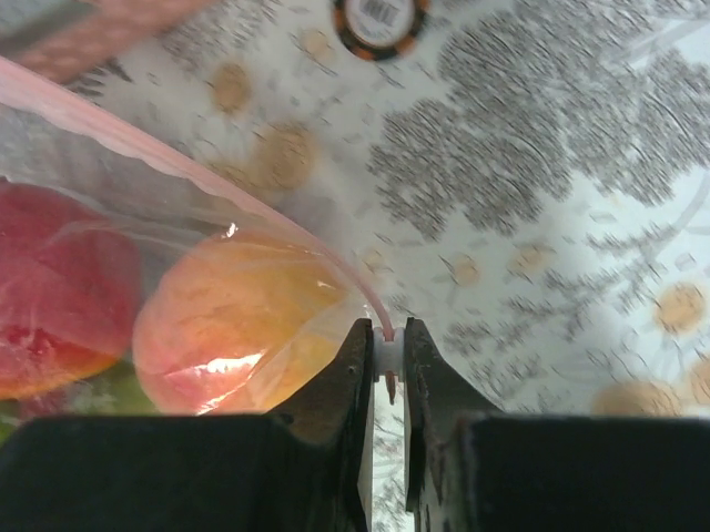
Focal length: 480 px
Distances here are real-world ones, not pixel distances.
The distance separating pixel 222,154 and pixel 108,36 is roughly 7.4 centimeters.
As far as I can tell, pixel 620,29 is 17.4 centimeters from the camera.
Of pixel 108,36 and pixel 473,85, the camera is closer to pixel 473,85.
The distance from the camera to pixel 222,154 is 23.3 centimeters.
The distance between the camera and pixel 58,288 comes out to 17.0 centimeters.
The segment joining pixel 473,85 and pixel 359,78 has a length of 4.8 centimeters.
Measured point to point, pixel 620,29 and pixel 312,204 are 14.5 centimeters apart.
